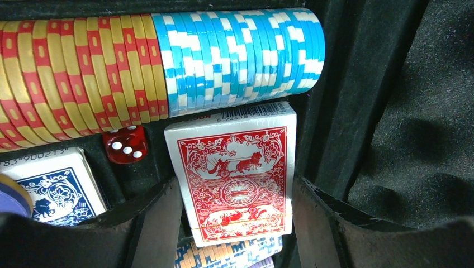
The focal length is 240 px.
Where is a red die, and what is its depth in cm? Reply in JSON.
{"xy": [126, 144], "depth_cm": 11.1}
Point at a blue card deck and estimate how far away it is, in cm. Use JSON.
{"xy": [56, 187], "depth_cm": 10.4}
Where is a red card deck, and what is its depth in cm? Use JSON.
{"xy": [235, 167], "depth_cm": 12.8}
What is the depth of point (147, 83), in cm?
7.9
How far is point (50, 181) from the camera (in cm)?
10.1
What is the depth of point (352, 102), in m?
0.121
